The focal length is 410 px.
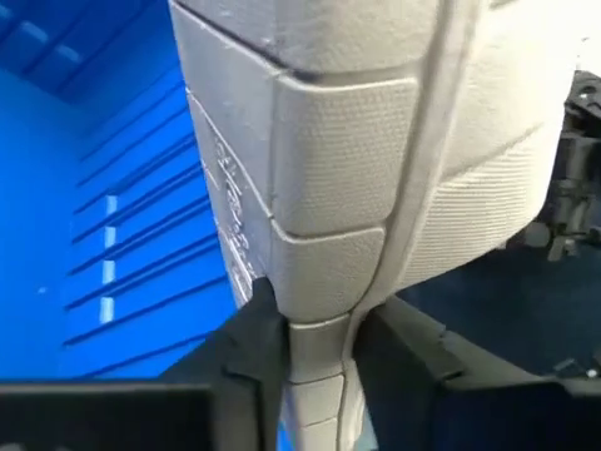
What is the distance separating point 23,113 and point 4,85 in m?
0.029

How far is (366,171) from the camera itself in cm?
6.5

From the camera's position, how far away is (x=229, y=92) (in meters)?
0.080

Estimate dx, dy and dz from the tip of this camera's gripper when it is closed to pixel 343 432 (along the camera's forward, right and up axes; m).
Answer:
(0.005, 0.006, -0.039)

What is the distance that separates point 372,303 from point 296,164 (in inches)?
1.45

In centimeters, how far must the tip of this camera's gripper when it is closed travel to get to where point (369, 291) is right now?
2.8

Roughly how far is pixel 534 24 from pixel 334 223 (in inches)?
1.65

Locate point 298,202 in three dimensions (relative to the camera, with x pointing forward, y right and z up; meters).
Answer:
(0.067, 0.000, 0.004)

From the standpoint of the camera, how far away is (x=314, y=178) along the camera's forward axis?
2.54 inches

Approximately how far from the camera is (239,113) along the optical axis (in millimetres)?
78

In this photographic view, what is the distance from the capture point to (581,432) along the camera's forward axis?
0.036 metres

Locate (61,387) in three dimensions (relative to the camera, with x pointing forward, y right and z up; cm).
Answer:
(3.4, -2.1, -1.4)

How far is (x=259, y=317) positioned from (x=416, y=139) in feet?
0.142

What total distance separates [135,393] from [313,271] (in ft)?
0.149

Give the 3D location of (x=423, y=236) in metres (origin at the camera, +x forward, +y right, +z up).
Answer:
(0.078, 0.023, -0.002)

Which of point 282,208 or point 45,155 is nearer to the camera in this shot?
point 282,208

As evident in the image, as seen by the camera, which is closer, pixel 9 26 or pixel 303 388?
pixel 303 388

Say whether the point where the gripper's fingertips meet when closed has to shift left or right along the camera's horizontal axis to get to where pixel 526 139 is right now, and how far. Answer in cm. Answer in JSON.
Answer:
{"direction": "right", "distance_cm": 3.4}

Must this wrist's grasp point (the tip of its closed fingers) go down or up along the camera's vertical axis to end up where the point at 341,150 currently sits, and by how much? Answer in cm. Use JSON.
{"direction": "up", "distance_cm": 3.1}

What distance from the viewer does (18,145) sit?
0.350 meters

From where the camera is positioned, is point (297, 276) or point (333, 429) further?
point (333, 429)

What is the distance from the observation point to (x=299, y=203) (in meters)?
0.067

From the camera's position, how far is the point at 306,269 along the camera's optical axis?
0.247 feet

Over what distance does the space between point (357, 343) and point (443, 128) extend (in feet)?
0.181

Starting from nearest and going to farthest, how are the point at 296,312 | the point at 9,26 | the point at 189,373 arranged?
the point at 189,373 < the point at 296,312 < the point at 9,26

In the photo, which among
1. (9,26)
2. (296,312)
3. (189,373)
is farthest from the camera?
(9,26)

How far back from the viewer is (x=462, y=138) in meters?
0.067
